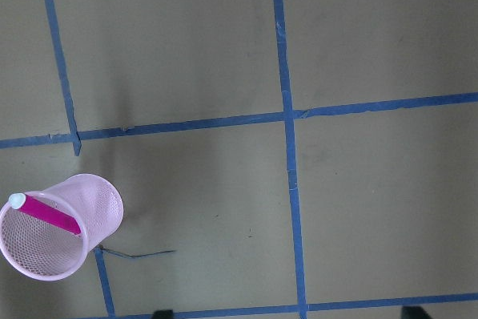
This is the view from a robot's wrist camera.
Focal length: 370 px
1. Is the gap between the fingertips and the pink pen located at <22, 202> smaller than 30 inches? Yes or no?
yes
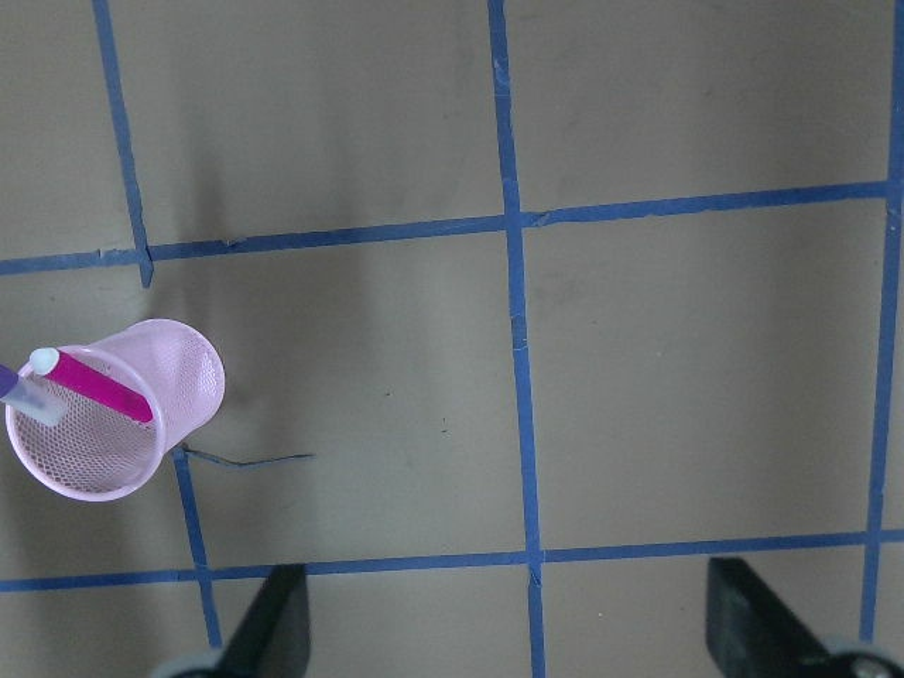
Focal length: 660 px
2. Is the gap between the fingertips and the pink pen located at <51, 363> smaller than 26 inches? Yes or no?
yes
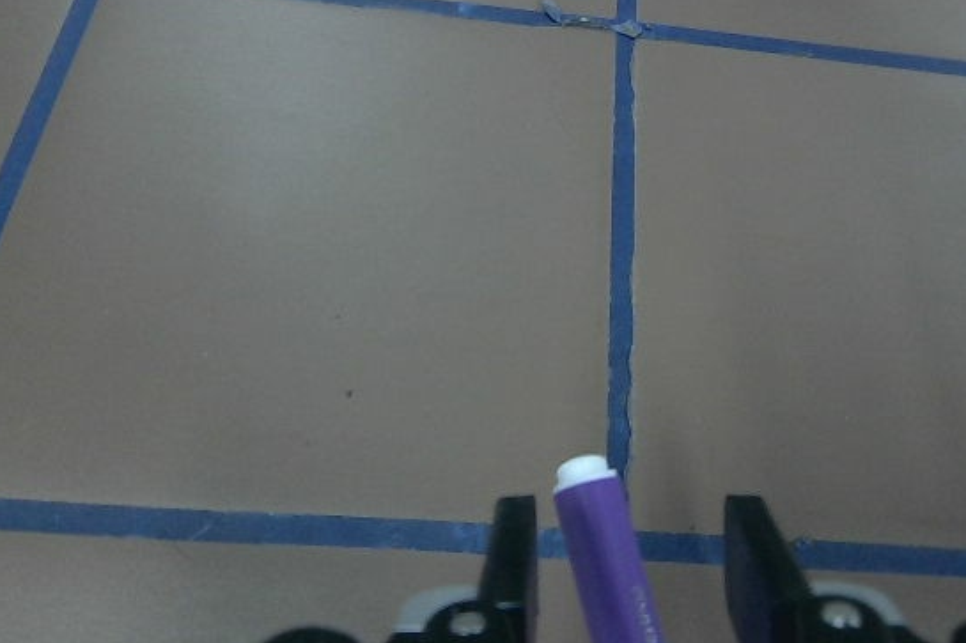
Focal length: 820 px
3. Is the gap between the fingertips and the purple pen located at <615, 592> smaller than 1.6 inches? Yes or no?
yes
